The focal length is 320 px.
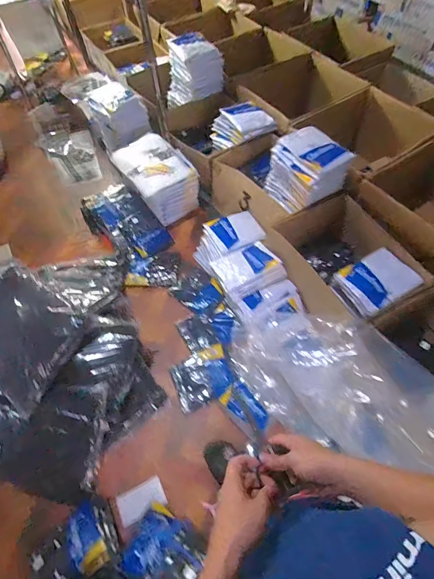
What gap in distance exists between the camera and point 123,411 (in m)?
1.368

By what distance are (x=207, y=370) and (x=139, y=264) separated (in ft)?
2.414

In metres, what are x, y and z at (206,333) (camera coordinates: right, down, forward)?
(-0.054, 0.221, 1.627)

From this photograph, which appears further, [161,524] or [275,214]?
[275,214]

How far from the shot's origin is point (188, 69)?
2.117 metres

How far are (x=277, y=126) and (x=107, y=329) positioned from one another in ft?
5.080

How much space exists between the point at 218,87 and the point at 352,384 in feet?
6.986

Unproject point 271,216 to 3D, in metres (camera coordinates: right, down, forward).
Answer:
(0.307, -0.406, 1.810)

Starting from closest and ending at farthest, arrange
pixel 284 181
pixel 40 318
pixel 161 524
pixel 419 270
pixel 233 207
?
pixel 161 524 < pixel 40 318 < pixel 419 270 < pixel 284 181 < pixel 233 207

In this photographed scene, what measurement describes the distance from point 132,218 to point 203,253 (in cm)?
50.1

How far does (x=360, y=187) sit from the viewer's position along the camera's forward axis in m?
1.604

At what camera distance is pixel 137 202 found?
198.6cm

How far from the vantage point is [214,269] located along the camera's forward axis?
161.5 cm

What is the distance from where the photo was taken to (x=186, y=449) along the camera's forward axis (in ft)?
4.631

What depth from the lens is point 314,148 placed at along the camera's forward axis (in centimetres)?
148.2

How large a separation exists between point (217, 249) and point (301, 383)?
79.2 cm

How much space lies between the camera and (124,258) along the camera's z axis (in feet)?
6.117

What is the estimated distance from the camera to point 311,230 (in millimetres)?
1772

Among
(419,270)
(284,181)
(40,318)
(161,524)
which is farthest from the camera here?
(284,181)

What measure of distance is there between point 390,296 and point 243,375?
0.763 m

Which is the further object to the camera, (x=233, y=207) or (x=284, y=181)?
(x=233, y=207)

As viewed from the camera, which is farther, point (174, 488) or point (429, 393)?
point (174, 488)

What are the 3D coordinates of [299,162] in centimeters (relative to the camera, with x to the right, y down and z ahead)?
(38.0, -58.5, 149.2)
